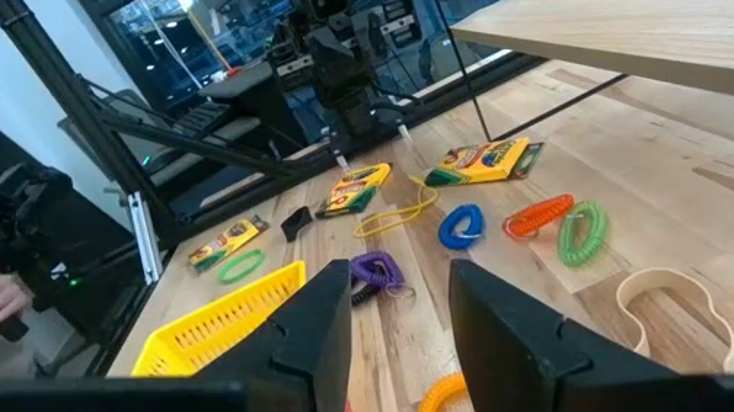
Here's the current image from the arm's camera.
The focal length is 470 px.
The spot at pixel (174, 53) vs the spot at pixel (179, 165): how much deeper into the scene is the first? That's about 225.4 cm.
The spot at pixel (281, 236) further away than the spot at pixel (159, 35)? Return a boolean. false
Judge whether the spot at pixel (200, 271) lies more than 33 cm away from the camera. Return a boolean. true
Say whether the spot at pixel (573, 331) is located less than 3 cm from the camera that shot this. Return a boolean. false
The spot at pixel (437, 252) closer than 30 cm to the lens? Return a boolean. false
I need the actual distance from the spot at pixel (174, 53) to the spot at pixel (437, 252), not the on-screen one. Looks like 342.9 cm.
